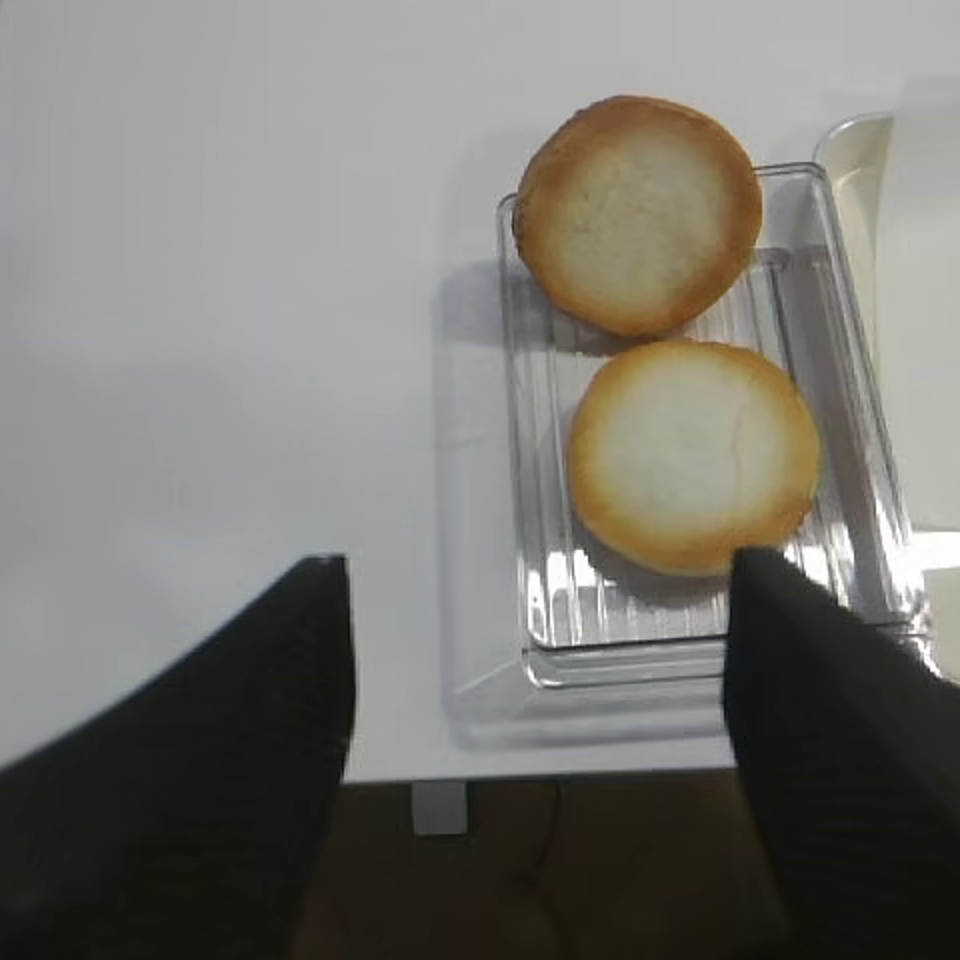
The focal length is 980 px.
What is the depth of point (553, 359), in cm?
42.7
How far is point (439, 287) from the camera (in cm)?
44.9
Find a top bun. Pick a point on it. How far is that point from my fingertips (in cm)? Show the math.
Where the fingertips would meet: pixel (534, 660), depth ~ 12.1 cm
Top bun: pixel (641, 205), depth ~ 38.5 cm
Ahead = object depth - fingertip depth = 38.5 - 12.1 = 26.4 cm
Right of the fingertips ~ 4.4 cm
Down from the fingertips ~ -11.8 cm
Total distance = sqrt(ahead**2 + right**2 + down**2) = sqrt(26.4**2 + 4.4**2 + (-11.8)**2) = 29.2 cm
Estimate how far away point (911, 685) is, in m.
0.09
